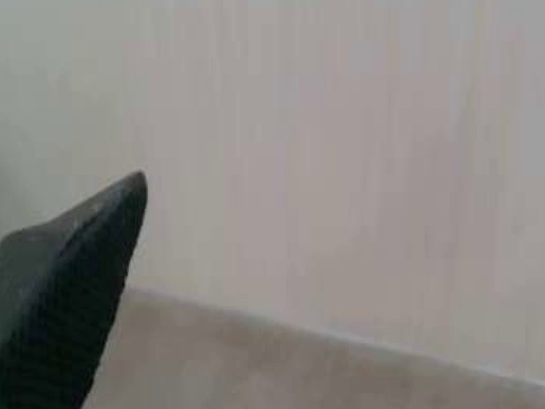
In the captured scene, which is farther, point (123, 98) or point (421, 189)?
point (123, 98)

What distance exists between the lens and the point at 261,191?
2.444 feet

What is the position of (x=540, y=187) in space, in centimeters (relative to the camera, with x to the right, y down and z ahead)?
(31.9, -1.5, 57.5)

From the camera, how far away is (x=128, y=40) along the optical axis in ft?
2.350

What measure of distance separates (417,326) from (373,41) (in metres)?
0.337

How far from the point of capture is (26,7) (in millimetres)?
761

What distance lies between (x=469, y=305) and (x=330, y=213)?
0.216 m

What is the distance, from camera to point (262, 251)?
79.5 centimetres

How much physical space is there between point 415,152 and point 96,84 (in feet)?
1.535

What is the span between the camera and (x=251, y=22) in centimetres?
63.1

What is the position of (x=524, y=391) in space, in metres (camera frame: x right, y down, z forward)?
(0.372, 0.208, 0.721)

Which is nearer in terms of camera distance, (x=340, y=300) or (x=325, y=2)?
(x=325, y=2)

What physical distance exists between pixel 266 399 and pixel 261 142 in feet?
0.946

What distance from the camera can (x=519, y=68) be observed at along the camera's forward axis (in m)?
0.526

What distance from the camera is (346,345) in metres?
0.821

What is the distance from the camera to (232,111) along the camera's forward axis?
2.304 ft

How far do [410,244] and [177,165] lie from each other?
35.5cm

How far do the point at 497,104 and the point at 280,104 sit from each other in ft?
0.882

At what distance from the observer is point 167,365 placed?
2.743ft

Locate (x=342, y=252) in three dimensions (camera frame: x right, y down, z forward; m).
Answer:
(0.104, 0.052, 0.737)
